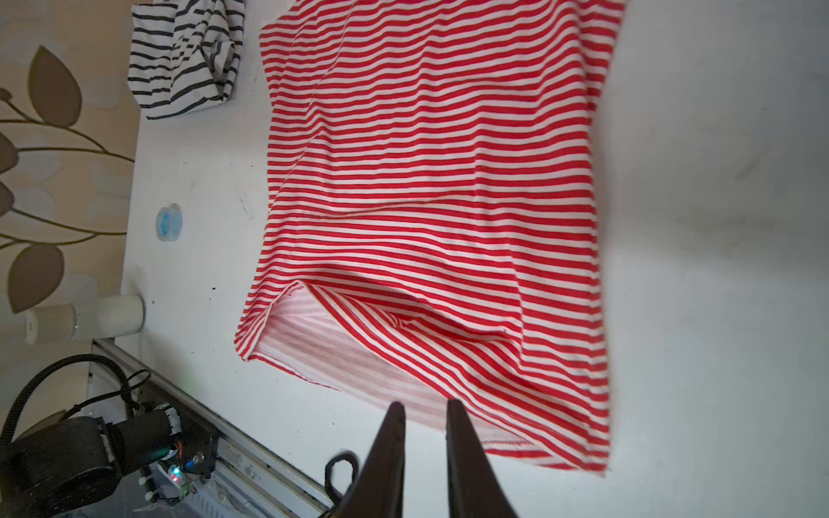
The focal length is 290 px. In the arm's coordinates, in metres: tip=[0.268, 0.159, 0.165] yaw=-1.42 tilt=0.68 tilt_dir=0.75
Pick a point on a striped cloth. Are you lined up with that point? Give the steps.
Striped cloth: pixel (427, 277)
Spot straight below the gripper: (500, 331)
Error right in the image ≈ -0.064 m
Error up in the image ≈ 0.042 m
Image right, in the arm's axes = (cos(yaw), sin(yaw)) = (cos(-1.42), sin(-1.42)) = (0.150, -0.989)
Image up, in the arm's axes = (-sin(yaw), cos(yaw)) = (0.989, 0.150)
Move = error right × image right + error up × image up = -0.064 × (0.150, -0.989) + 0.042 × (0.989, 0.150) = (0.032, 0.070) m
Target = tip + move = (0.268, 0.159) + (0.032, 0.070) = (0.300, 0.229) m
Length of the move = √(0.032² + 0.070²) = 0.077 m
Lined up (within 0.02 m)? 0.077 ≥ 0.02, so no
